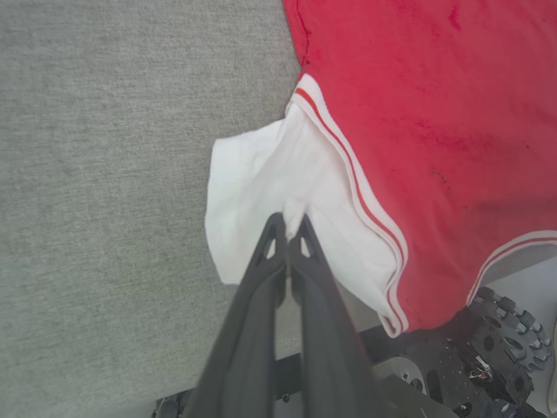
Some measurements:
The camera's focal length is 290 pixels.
The spot at pixel (431, 199) has a depth from the camera of 17.8 centimeters.
The estimated depth of the spot at pixel (1, 285) from the camera is 13.2 centimeters.
The distance between the lens and the spot at pixel (407, 31) is 17.3 centimeters.
The spot at pixel (556, 391) sits 66.7 centimeters from the camera.
The estimated depth of the spot at pixel (290, 168) from the camera is 16.2 centimeters.
In camera coordinates, the spot at pixel (58, 84) has a depth of 13.4 centimeters.
